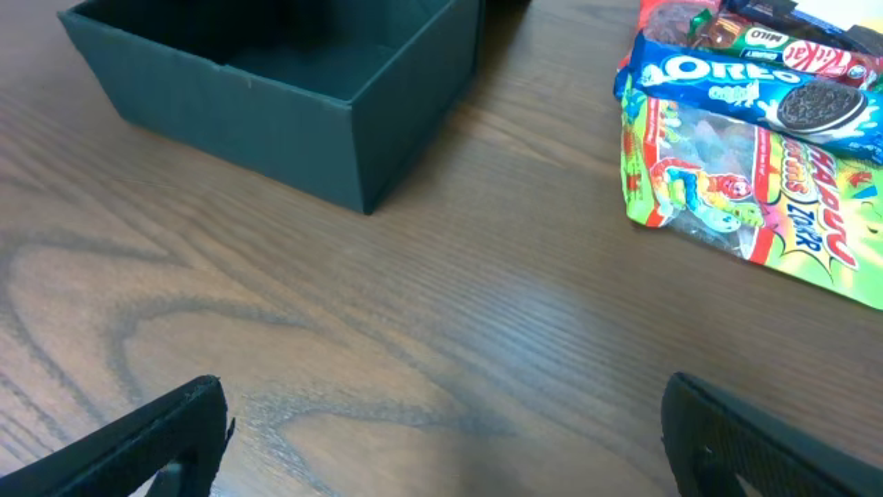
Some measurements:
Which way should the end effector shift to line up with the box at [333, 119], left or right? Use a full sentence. To reach the box at [333, 119], the hand has to go left.
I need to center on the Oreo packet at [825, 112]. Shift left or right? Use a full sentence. Compared with the jaws, the Oreo packet at [825, 112] is off to the right.
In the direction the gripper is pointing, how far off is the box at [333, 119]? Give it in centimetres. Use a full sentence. Along where the gripper points, the separation between its tips and the box at [333, 119] is 15.2 centimetres.
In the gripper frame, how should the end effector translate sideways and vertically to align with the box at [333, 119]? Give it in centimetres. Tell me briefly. Go 5.2 centimetres to the left and 3.7 centimetres up.
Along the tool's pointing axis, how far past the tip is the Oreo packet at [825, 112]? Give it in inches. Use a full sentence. Along the gripper's pointing direction, the Oreo packet at [825, 112] lies ahead of the fingertips by 9.3 inches.
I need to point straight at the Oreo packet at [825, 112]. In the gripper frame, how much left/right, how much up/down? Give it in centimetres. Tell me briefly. Move 25.8 centimetres to the right and 3.0 centimetres up.
